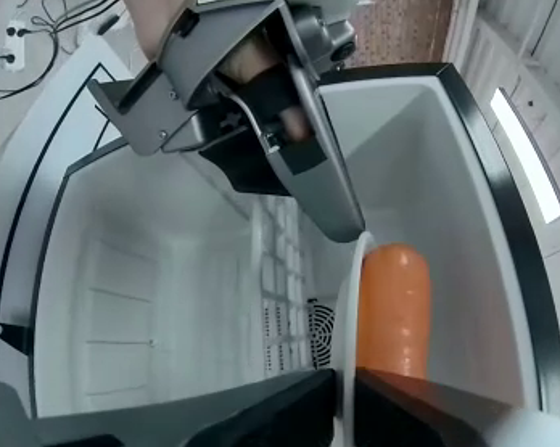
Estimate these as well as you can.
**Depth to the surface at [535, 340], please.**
~7.0 cm

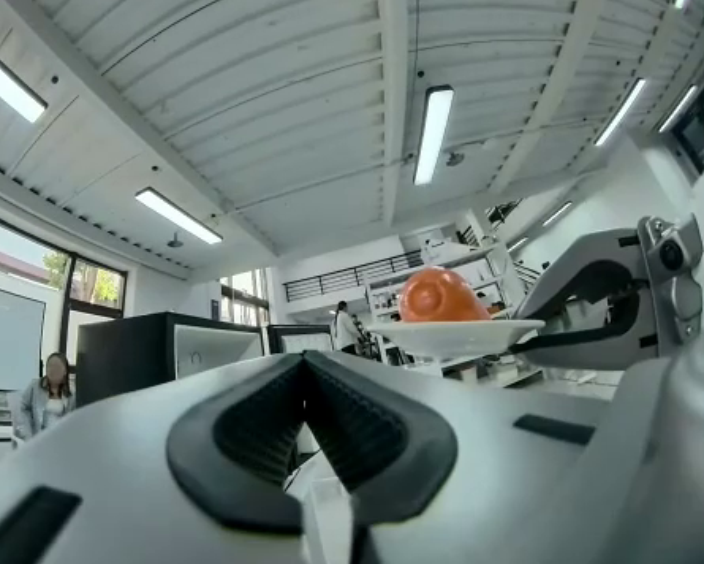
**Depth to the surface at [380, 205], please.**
~321.1 cm

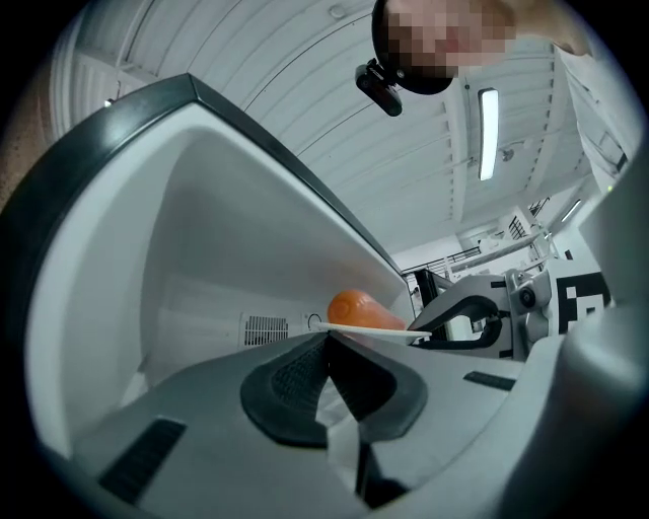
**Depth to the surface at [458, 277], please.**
~183.7 cm

